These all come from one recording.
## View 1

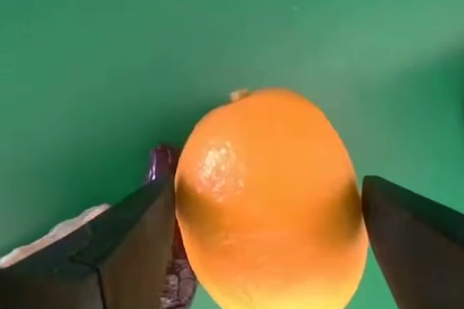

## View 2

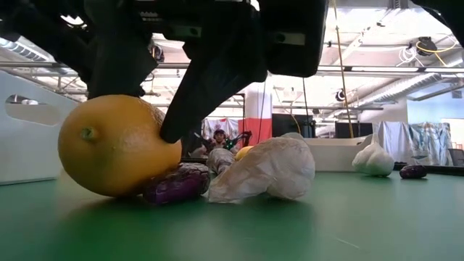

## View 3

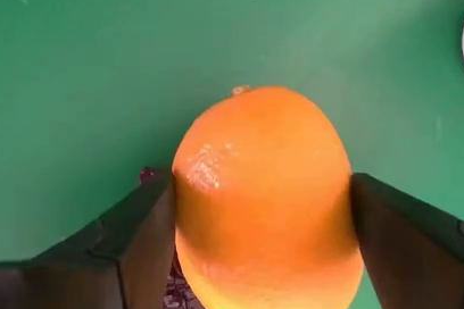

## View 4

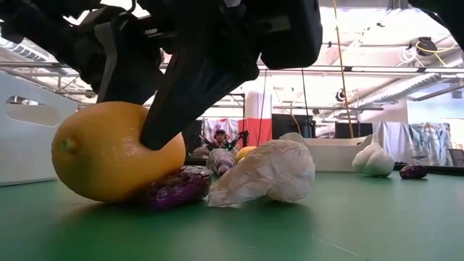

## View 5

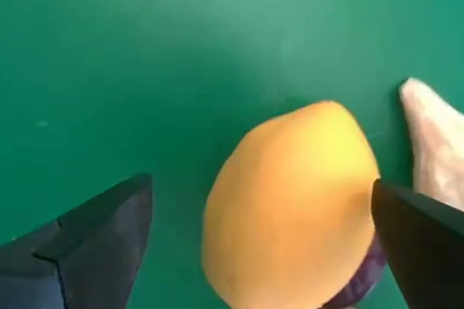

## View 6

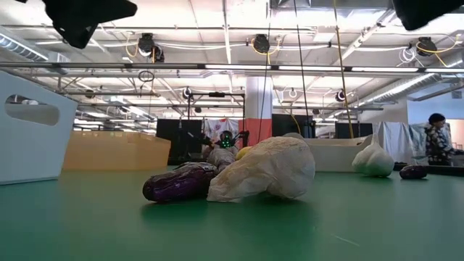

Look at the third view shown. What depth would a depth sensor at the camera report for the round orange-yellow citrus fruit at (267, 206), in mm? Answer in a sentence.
The z-distance from the camera to the round orange-yellow citrus fruit at (267, 206) is 90 mm.
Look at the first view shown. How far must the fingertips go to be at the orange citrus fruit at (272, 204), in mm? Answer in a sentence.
The Euclidean distance from the gripper fingertips to the orange citrus fruit at (272, 204) is 16 mm.
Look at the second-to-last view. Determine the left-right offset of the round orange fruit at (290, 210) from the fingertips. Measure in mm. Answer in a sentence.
Lining my fingers up with the round orange fruit at (290, 210) takes a sideways move of 6 mm to the right.
